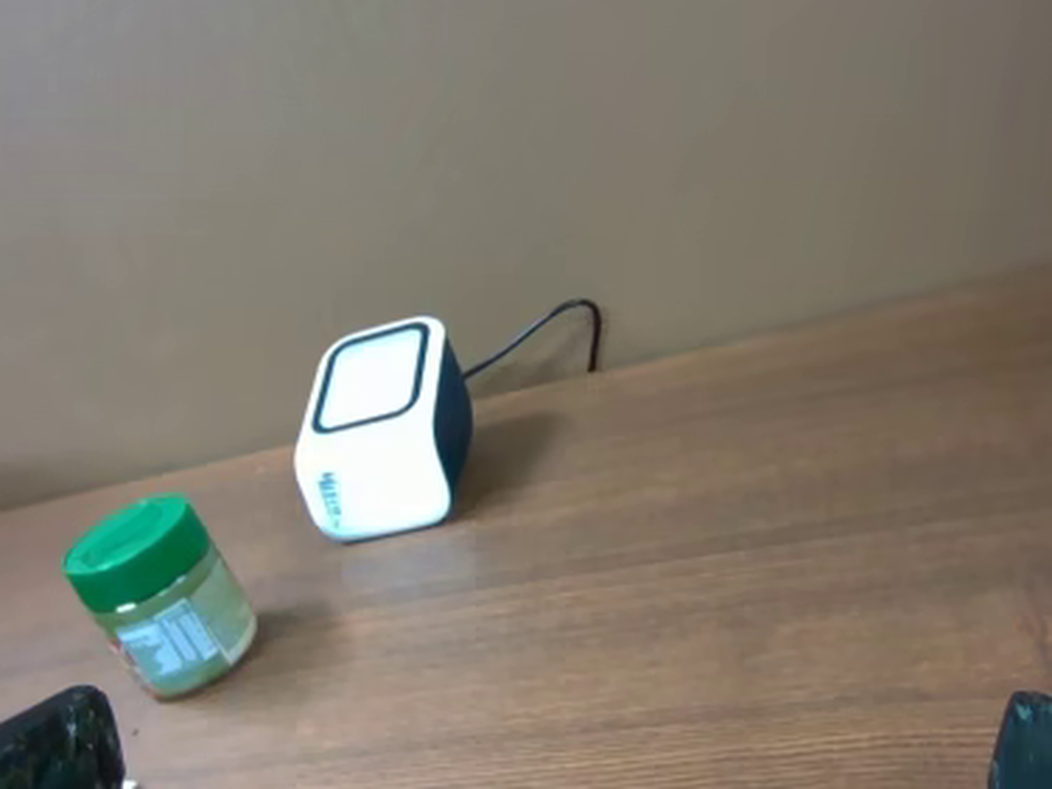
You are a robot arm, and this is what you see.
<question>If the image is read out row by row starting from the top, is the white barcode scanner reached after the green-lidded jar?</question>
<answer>no</answer>
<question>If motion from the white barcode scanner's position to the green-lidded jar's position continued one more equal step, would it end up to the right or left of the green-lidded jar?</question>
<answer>left</answer>
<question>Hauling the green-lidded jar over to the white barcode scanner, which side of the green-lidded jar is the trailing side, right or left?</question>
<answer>left</answer>
